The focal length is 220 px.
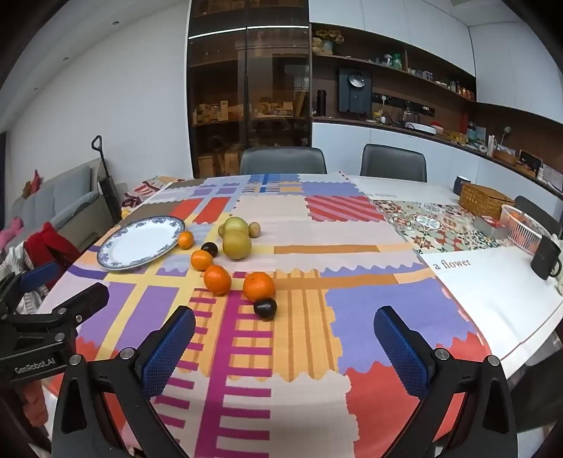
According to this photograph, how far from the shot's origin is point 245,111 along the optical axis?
1.218 meters

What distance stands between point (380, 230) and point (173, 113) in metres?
1.828

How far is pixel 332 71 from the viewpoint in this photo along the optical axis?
1291 mm

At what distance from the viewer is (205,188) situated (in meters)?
0.706

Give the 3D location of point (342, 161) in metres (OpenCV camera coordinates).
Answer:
(0.368, -0.521, 1.298)

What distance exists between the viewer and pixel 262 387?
176 mm

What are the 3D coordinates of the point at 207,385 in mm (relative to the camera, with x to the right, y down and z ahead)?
(-77, 142, 172)

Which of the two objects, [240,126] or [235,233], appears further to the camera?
[240,126]

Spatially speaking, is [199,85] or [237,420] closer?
[237,420]

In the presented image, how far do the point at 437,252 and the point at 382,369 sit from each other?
307 mm

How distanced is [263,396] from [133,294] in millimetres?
248

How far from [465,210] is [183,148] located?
1943 mm

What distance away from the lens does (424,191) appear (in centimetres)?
74.0

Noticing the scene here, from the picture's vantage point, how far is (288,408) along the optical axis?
0.509 feet

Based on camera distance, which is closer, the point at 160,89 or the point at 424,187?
the point at 424,187

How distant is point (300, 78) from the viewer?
1.170 m

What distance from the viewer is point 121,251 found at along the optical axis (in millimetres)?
366
